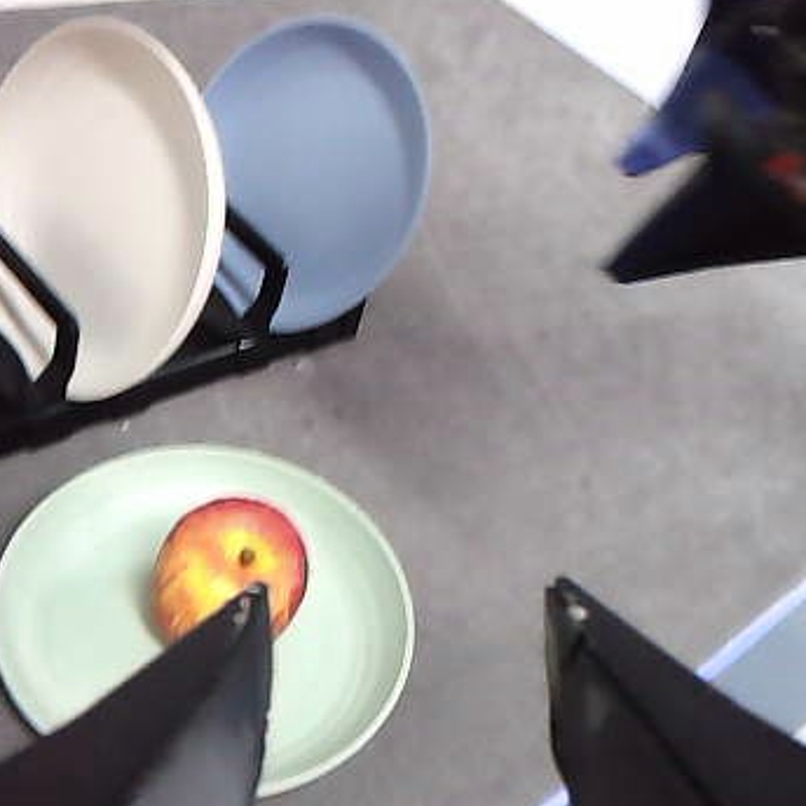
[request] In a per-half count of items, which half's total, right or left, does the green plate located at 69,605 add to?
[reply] Left.
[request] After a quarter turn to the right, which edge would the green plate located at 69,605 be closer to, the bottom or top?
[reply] Top.
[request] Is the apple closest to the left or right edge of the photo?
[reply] Left.
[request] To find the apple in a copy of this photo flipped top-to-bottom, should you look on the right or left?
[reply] Left.
